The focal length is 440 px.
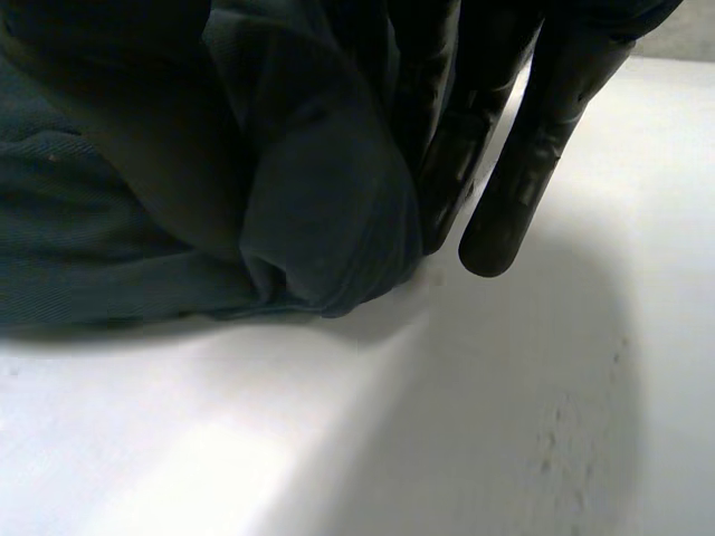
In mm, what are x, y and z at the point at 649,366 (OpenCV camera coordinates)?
(71, 25, 105)

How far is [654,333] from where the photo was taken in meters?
0.113

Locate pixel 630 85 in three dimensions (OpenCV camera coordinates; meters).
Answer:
(0.229, -0.148, 0.361)

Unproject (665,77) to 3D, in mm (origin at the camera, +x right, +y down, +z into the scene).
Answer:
(279, -167, 390)

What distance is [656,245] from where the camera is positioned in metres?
0.148

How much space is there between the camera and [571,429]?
9.3 cm

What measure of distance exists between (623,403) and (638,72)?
1.420 feet

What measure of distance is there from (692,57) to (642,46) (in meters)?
0.049

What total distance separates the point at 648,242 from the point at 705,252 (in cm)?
1.7

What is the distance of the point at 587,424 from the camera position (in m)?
0.093

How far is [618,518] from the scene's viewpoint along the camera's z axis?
0.079 m

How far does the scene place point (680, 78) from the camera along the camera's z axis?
0.385 metres

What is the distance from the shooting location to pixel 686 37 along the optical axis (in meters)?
0.465

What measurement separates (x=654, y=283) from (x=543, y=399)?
0.063 metres

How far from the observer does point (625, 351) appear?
0.109 meters

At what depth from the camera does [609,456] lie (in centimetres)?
8.8
